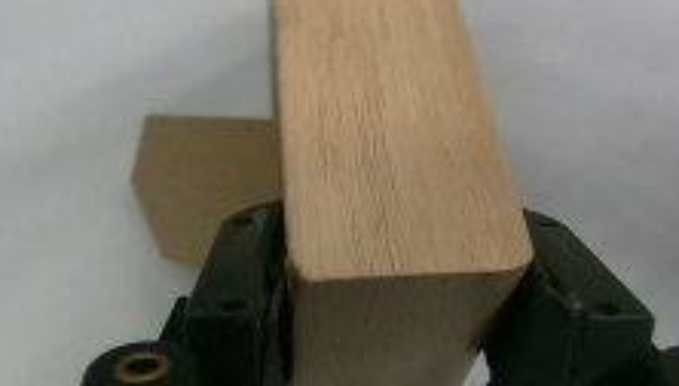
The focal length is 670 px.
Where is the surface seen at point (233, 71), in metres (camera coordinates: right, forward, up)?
(-0.042, 0.264, 0.047)

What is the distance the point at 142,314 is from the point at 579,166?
0.160m

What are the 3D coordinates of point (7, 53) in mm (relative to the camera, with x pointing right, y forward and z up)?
(-132, 264, 55)

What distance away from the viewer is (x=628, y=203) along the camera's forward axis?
23.4cm

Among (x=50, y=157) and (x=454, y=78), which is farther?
(x=50, y=157)

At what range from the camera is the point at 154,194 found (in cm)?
21.5

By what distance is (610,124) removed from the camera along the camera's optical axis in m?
0.258

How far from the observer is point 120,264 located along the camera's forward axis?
0.208 m

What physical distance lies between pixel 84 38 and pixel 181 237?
11.5 cm

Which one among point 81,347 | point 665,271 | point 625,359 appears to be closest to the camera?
point 625,359

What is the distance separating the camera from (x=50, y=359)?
0.187 m

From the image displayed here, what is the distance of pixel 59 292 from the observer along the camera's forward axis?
0.201m

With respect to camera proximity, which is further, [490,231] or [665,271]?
[665,271]

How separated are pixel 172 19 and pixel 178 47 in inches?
0.70

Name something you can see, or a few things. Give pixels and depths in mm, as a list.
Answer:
- pale wooden block (374, 114): 77 mm

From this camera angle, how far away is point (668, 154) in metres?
0.250

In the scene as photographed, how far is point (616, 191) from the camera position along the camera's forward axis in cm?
23.7

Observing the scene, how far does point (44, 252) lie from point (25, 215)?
0.017m
